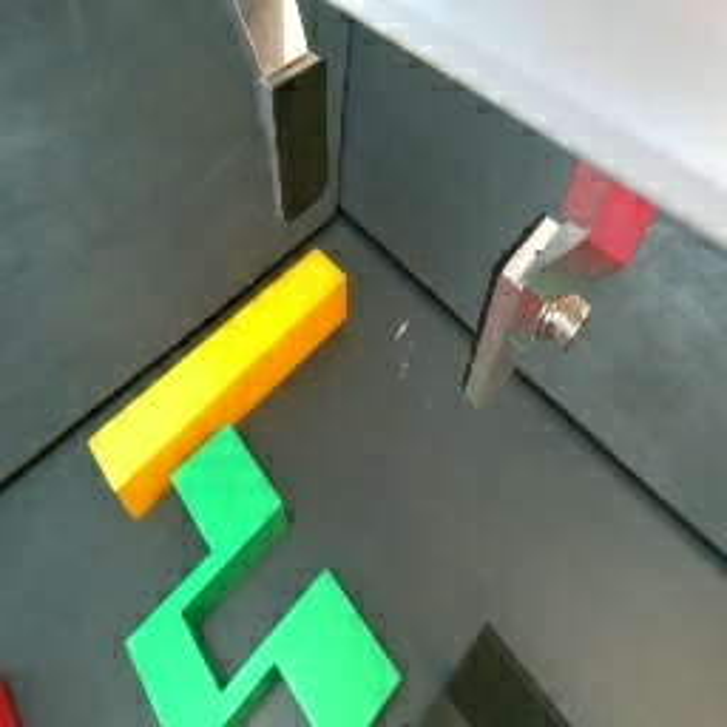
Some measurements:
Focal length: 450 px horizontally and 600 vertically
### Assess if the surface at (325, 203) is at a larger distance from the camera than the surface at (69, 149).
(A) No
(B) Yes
B

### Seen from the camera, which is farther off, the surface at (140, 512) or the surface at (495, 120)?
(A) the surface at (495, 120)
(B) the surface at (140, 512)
A

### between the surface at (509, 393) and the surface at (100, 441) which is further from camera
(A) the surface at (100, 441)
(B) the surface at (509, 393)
B

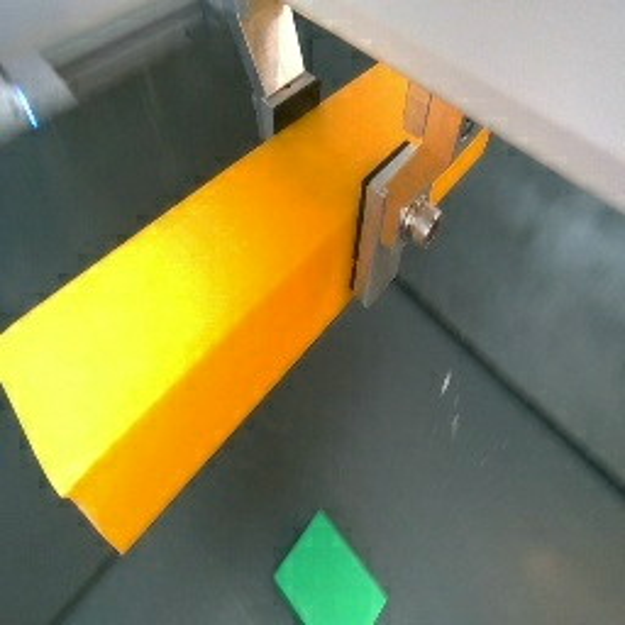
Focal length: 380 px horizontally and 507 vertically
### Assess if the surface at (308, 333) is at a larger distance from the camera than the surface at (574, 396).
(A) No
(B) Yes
A

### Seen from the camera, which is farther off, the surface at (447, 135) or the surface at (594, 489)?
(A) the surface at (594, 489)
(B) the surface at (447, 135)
A

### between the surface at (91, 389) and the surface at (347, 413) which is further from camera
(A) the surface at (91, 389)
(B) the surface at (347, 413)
B

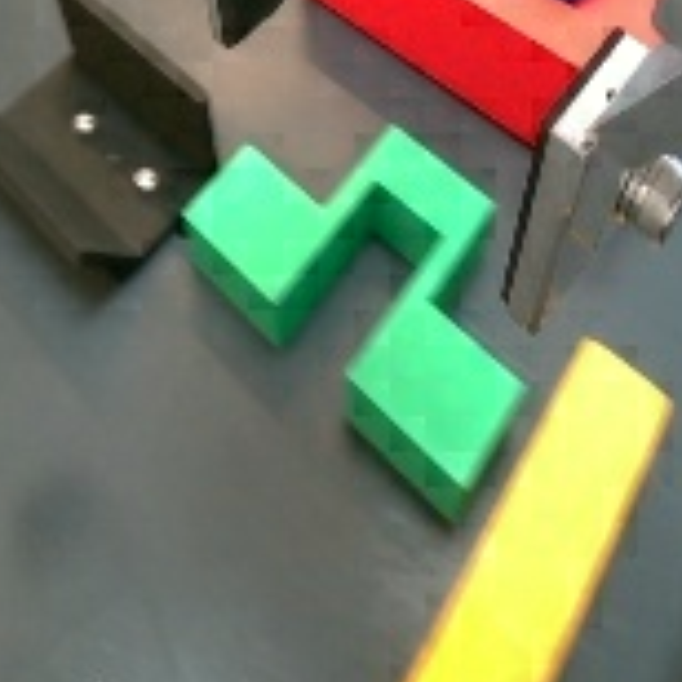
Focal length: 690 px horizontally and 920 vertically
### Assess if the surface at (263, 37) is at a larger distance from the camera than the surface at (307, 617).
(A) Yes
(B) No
A

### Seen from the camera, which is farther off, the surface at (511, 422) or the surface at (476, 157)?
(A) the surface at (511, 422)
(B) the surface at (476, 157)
B

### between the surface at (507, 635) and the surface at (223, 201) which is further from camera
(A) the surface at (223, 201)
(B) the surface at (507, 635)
A

